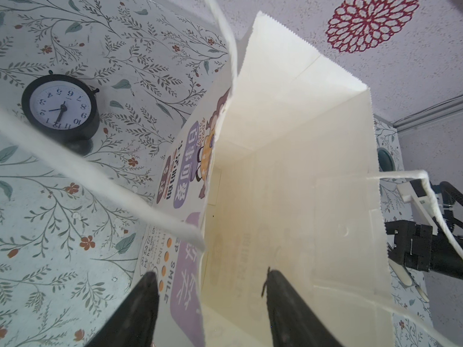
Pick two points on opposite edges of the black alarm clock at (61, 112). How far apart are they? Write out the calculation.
Physical size ≈ 8.8 cm
Edge pixels: (49, 137), (77, 79)
Apparent size = √((77 − 49)² + (137 − 79)²) = 64 px
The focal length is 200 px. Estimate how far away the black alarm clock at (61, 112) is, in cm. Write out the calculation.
Depth = focal length × physical size / apparent size = 200 × 8.8 / 64 = 27.5 cm
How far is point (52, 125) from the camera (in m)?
0.280
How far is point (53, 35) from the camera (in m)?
0.338
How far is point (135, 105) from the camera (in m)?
0.365
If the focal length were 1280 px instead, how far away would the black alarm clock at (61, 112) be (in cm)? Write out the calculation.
Depth = focal length × physical size / apparent size = 1280 × 8.8 / 64 = 176.0 cm
